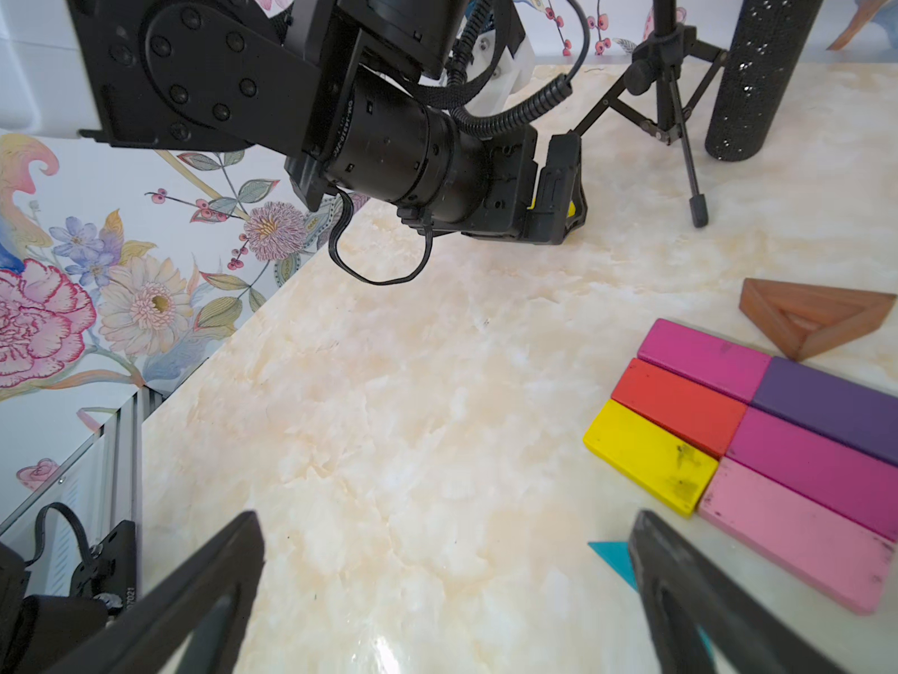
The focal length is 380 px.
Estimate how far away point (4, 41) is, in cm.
10.1
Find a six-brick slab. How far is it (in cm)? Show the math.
Location: (765, 432)
Endpoints: (726, 532), (789, 360)
Span in the image = √((789 − 726)² + (532 − 360)²) = 183 px
True span ≈ 9.1 cm
Distance = focal length × true span / span in the image = 380 × 9.1 / 183 = 18.9 cm
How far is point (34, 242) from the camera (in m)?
0.418
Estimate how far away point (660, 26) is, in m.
0.274
